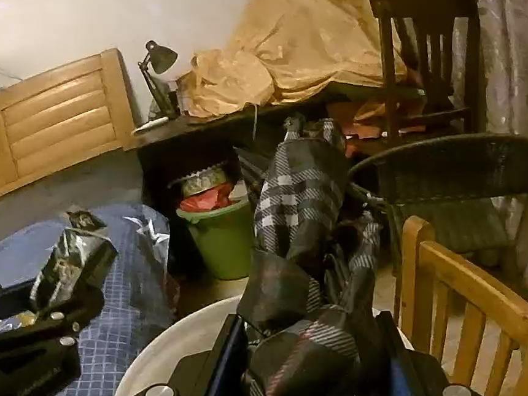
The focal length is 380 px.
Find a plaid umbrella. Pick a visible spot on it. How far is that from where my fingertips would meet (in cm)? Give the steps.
Where the fingertips would meet: pixel (310, 330), depth ≈ 12.9 cm
Plaid umbrella: pixel (307, 305), depth ≈ 11.1 cm
Forward = object depth − fingertip depth = 11.1 − 12.9 = -1.8 cm
Right of the fingertips ≈ -0.1 cm
Down from the fingertips ≈ -1.3 cm
Distance = √(forward² + right² + down²) = √((-1.8)² + (-0.1)² + (-1.3)²) = 2.2 cm
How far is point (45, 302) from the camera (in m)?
0.185
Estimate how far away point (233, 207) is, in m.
1.308
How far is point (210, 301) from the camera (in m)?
1.336
